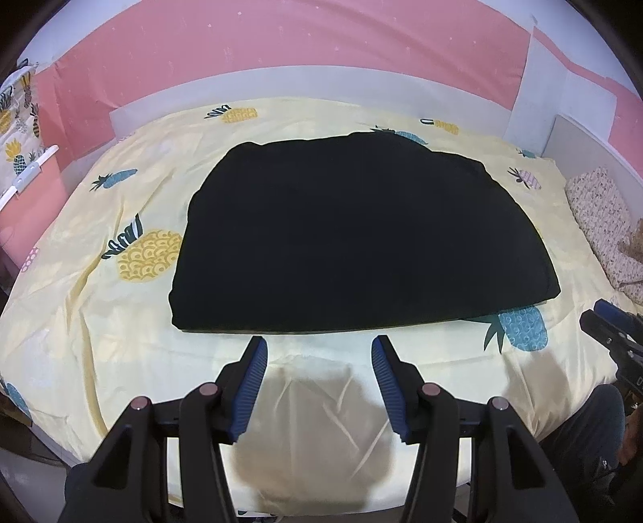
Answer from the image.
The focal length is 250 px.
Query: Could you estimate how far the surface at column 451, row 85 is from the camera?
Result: ~0.619 metres
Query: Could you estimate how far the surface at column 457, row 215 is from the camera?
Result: ~0.274 metres
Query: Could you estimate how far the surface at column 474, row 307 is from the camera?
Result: ~0.241 metres
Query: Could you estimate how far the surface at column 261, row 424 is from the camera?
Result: ~0.185 metres
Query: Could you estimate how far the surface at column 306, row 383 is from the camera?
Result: ~0.211 metres
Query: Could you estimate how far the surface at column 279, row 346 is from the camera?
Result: ~0.232 metres
